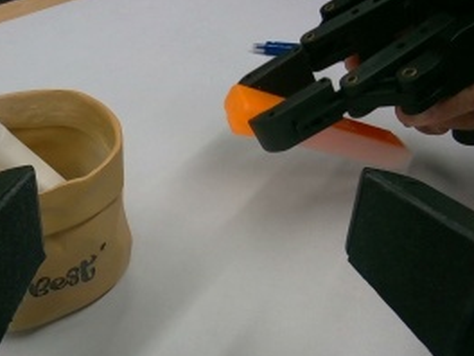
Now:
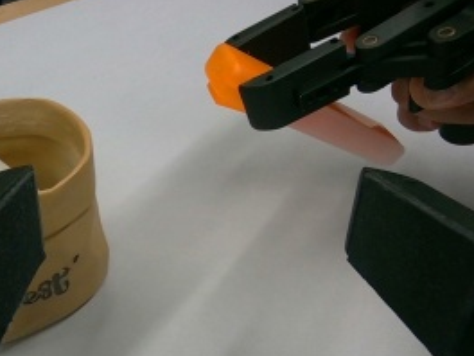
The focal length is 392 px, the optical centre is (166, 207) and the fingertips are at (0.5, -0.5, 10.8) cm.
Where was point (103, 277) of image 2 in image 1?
[125, 266]
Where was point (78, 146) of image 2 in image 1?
[106, 137]
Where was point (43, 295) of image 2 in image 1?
[71, 282]
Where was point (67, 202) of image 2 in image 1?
[99, 190]
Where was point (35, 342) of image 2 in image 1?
[57, 329]
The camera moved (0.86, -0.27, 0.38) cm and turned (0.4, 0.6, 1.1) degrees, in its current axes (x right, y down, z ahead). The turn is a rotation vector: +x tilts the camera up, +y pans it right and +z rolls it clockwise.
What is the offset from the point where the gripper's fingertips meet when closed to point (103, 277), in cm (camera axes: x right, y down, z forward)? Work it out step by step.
Same point in image 1: (125, 266)
Lens distortion: small
With the camera's turn undone = (125, 266) rotated by (-0.4, -0.6, -1.1) degrees = (122, 270)
Shift in x = 122 - 103 = 19 px
Pixels from centre = 122 - 166 = -44 px
Depth = (focal length * move right - pixels from centre * move ahead) / shift = (392 * 0.86 - (-44) * 0.38) / 19 = (337.12 - (-16.72)) / 19 = 353.84 / 19 = 18.6 cm
Right of the camera = (x - centre x) * depth / focal length = (103 - 166) * 18.6 / 392 = -3.0 cm
Down from the camera = (y - centre y) * depth / focal length = (277 - 207) * 18.6 / 392 = 3.3 cm
Offset = (right, down, depth) - fingertips = (-3.0, 3.3, 18.6) - (0.5, -0.5, 10.8) = (-3.5, 3.8, 7.8) cm
Between the fingers? no
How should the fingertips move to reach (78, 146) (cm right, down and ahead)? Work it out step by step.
Same point in image 1: (106, 137)
Lens distortion: small
With the camera's turn undone = (106, 137) rotated by (-0.4, -0.6, -1.1) degrees = (101, 141)
Shift in x = 101 - 78 = 23 px
Pixels from centre = 101 - 166 = -65 px
Depth = (focal length * move right - pixels from centre * move ahead) / shift = (392 * 0.86 - (-65) * 0.38) / 23 = (337.12 - (-24.7)) / 23 = 361.82 / 23 = 15.7 cm
Right of the camera = (x - centre x) * depth / focal length = (78 - 166) * 15.7 / 392 = -3.5 cm
Down from the camera = (y - centre y) * depth / focal length = (146 - 207) * 15.7 / 392 = -2.4 cm
Offset = (right, down, depth) - fingertips = (-3.5, -2.4, 15.7) - (0.5, -0.5, 10.8) = (-4.0, -1.9, 4.9) cm
Between the fingers? no
